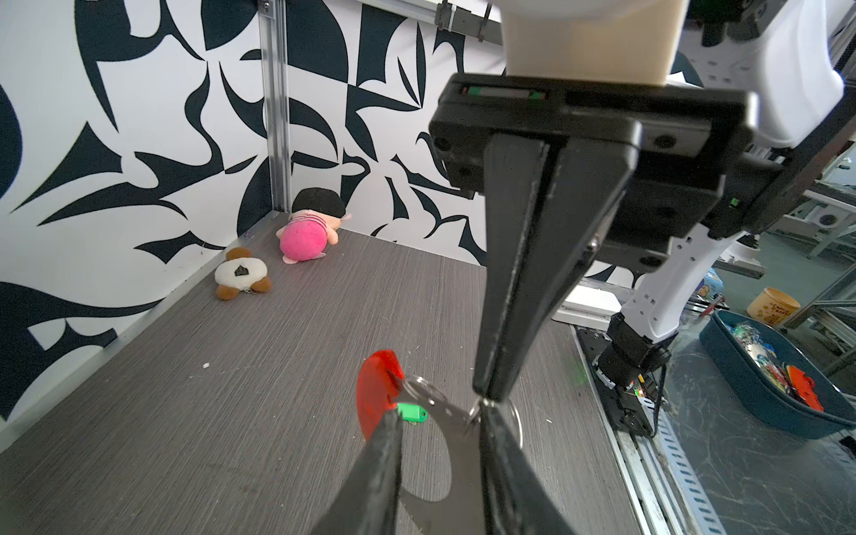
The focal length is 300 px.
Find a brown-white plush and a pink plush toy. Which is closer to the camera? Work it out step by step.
Brown-white plush: at (242, 273), depth ≈ 50.9 cm
Pink plush toy: at (304, 236), depth ≈ 59.0 cm
Depths: 50.9 < 59.0
Answer: brown-white plush
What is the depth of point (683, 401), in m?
0.567
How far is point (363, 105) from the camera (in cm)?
66.0
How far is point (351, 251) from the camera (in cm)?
68.2
